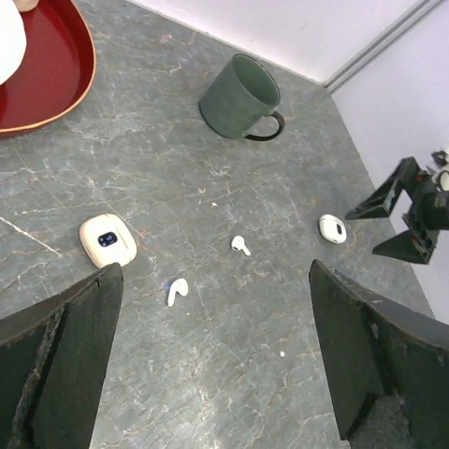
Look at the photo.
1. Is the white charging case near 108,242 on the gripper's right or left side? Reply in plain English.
Left, that's it.
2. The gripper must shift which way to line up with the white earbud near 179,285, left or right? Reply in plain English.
It's left for the white earbud near 179,285.
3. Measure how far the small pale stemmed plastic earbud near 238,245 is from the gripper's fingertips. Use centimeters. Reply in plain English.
The small pale stemmed plastic earbud near 238,245 is 31.3 cm away.
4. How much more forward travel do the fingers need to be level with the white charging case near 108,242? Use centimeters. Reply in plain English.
12.1 cm.
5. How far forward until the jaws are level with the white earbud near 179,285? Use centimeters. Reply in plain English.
Something like 11.4 cm.
